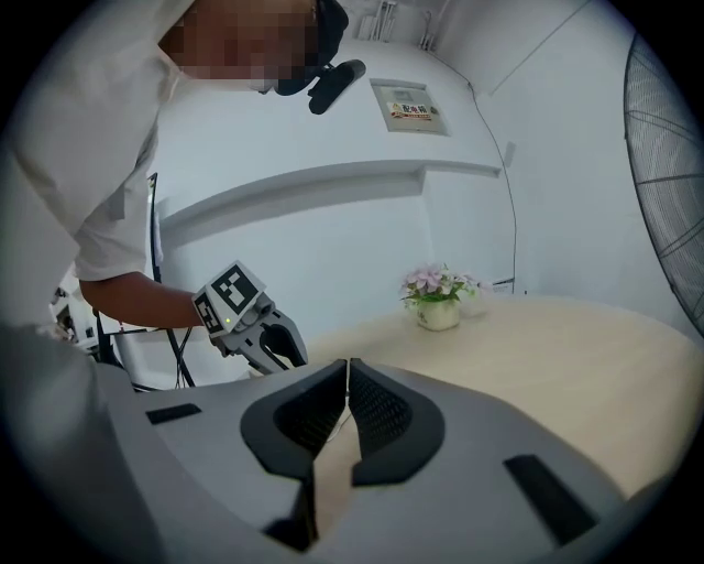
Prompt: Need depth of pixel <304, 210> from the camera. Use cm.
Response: 88.9 centimeters

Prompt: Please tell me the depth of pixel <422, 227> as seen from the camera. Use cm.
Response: 94.7 centimeters

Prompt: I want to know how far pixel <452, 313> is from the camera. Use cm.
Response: 39.0 centimeters

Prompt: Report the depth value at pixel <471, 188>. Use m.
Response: 0.846 meters

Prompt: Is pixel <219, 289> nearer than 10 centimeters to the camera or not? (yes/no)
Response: no

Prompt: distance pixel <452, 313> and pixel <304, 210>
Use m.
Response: 0.874 meters

